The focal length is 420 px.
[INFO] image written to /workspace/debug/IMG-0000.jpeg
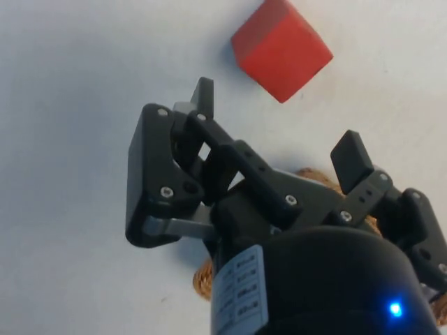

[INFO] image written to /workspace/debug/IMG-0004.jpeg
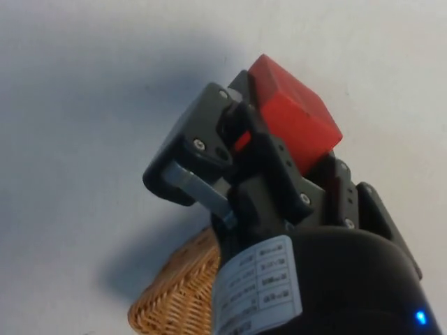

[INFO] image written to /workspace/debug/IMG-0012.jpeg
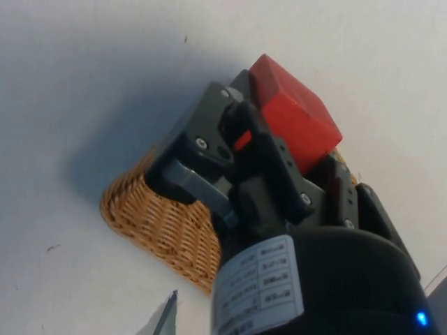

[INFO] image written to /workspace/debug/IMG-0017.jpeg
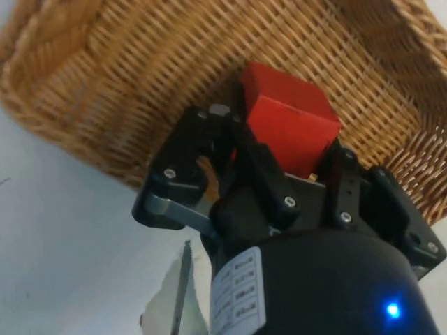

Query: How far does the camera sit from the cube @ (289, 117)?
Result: 20.9 centimeters
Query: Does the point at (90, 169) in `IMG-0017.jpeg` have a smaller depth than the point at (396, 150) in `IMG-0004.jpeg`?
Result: yes
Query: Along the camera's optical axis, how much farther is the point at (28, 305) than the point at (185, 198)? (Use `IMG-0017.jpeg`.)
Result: 24.2 centimeters
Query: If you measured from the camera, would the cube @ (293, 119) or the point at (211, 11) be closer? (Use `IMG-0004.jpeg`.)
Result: the cube @ (293, 119)
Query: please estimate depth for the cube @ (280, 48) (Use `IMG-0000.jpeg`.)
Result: 29.2 centimeters
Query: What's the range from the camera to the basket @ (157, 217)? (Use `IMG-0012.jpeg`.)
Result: 39.6 centimeters
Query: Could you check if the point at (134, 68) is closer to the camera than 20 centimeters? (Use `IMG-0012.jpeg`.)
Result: no
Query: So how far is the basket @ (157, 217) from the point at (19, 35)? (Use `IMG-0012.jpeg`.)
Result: 18.5 centimeters
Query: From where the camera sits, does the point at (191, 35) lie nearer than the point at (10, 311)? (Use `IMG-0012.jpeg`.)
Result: yes
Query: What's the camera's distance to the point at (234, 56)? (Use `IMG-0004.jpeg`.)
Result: 31.3 centimeters
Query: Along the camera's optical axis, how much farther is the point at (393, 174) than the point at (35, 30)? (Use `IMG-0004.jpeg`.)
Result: 14.4 centimeters
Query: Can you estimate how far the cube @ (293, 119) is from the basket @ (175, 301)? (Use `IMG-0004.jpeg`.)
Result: 28.1 centimeters
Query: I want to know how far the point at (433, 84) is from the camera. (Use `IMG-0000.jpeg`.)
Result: 37.8 centimeters
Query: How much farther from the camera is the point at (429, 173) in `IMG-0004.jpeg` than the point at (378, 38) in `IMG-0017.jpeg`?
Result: 17.0 centimeters
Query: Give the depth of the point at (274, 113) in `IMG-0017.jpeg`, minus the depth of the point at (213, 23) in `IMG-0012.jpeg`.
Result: -13.0 centimeters
